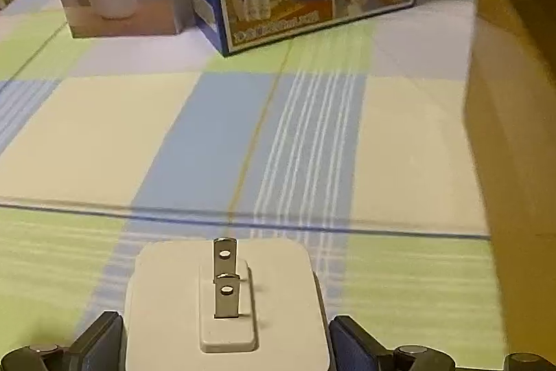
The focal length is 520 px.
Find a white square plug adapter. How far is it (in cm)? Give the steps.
Location: (226, 358)
Edge pixels: (124, 345), (328, 338)
Span in the image = √((328 - 124)² + (345 - 338)²) = 204 px
Actual span ≈ 5.0 cm
Depth = focal length × actual span / span in the image = 520 × 5.0 / 204 = 12.7 cm
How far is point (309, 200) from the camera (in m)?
0.330
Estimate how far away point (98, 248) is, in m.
0.326
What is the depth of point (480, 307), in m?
0.254
